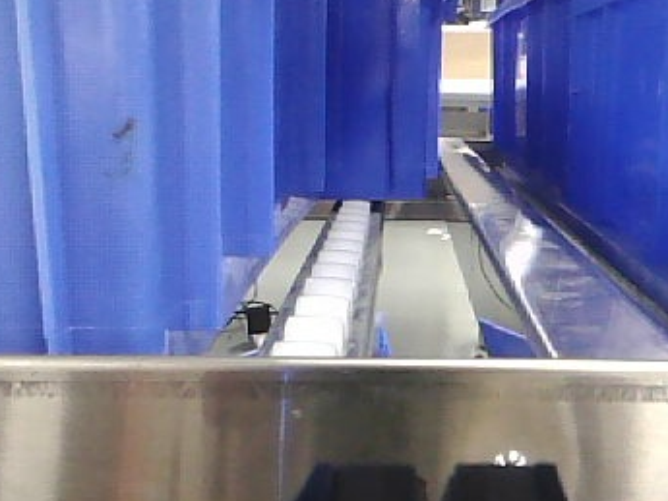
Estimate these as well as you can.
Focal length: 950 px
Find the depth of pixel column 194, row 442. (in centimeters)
23.1 cm, roughly.

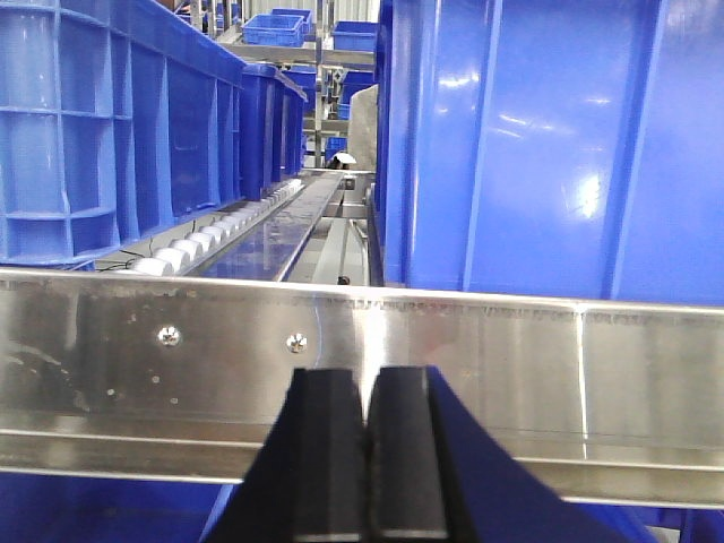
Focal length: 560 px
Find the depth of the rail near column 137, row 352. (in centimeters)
25.6 cm, roughly.

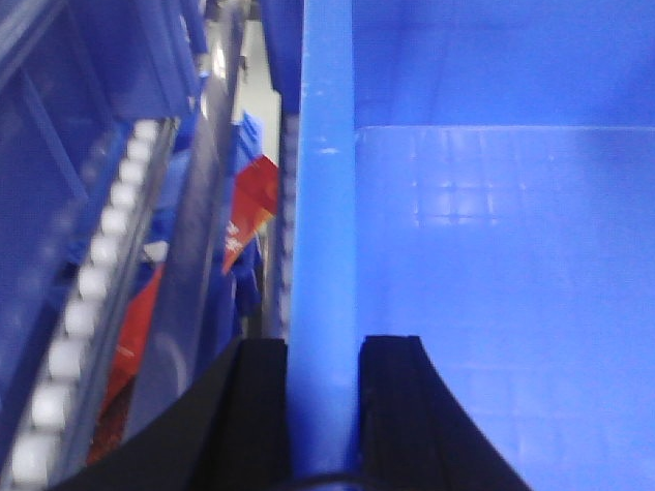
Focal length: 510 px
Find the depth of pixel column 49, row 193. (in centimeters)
40.7 cm, roughly.

